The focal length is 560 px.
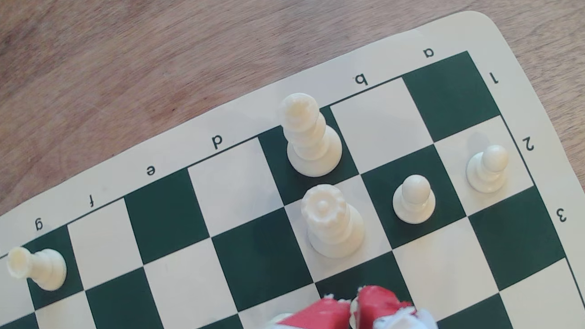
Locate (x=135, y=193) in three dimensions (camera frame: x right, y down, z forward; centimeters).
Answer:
(-7.9, 1.4, 26.9)

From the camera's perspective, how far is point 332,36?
0.904 feet

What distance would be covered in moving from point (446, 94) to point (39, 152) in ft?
0.73

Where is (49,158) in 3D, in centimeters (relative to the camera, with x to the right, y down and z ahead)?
(-13.7, -0.5, 28.6)

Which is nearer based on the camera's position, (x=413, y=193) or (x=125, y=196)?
(x=413, y=193)

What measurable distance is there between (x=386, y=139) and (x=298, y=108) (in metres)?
0.07

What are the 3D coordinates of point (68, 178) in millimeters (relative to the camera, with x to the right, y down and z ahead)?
(-122, 6, 280)

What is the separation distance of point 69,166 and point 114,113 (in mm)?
38

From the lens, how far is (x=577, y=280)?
8.70 inches

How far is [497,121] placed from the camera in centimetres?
24.8

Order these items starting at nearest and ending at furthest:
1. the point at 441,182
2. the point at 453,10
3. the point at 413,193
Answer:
the point at 413,193 → the point at 441,182 → the point at 453,10

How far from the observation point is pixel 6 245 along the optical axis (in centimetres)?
27.6

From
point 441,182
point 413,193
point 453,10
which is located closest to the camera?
point 413,193

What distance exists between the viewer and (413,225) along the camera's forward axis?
0.24 meters

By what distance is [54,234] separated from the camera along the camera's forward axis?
0.27 meters

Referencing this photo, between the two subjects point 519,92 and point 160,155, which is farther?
point 160,155

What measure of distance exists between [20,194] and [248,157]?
0.14 meters

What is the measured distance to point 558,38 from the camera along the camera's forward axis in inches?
10.05

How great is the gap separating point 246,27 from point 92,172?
11.2 centimetres

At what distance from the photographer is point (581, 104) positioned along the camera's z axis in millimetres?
243

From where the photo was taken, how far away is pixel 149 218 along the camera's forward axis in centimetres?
26.4

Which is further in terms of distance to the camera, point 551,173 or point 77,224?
point 77,224

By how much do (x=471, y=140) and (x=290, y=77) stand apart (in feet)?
0.30
